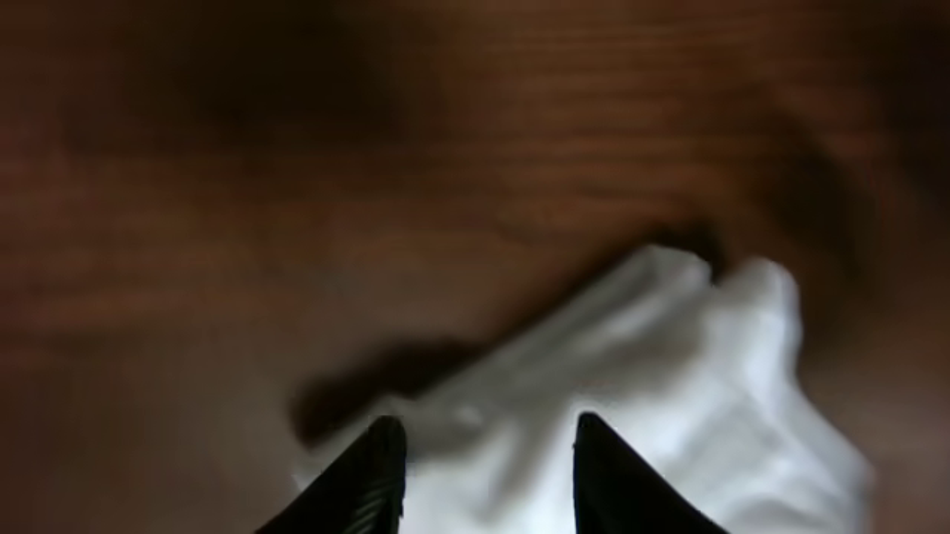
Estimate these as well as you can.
(1) How far must the end effector move forward until its tips are level with the white fabric at pixel [664, 353]?
Solution: about 12.0 cm
(2) hmm, the white fabric at pixel [664, 353]... left of my hand or right?
Solution: right
